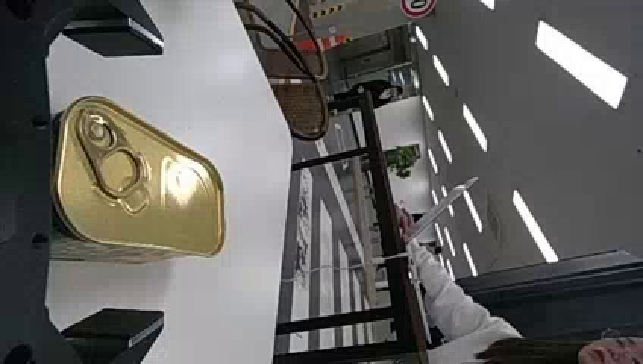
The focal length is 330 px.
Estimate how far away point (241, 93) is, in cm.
39.5
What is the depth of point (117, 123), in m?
0.131
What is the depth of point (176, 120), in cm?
25.3
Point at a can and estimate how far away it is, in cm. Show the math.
Pixel: (144, 182)
Opposite edges: (136, 248), (142, 120)
Apparent size = √((142 - 136)² + (248 - 120)²) = 128 px
Real size ≈ 5.5 cm
Depth = focal length · real size / apparent size = 330 · 5.5 / 128 = 14.2 cm
